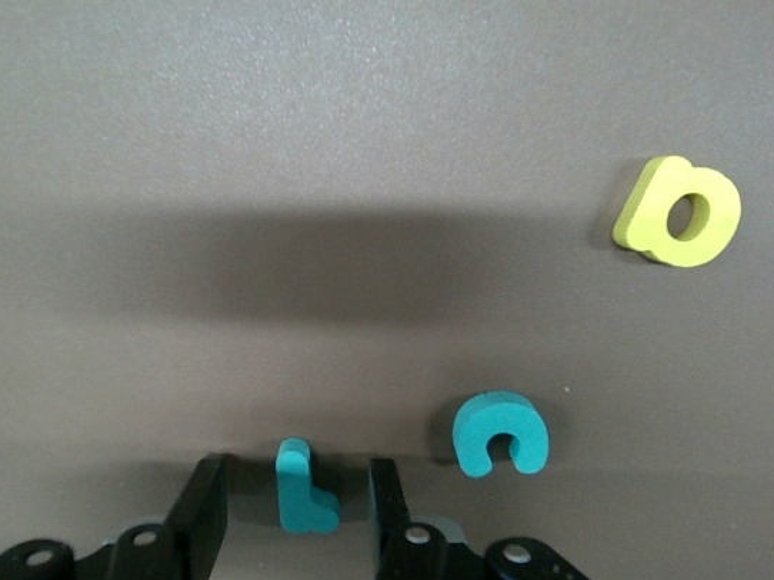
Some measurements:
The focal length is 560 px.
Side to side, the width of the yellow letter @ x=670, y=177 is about 3 centimetres.
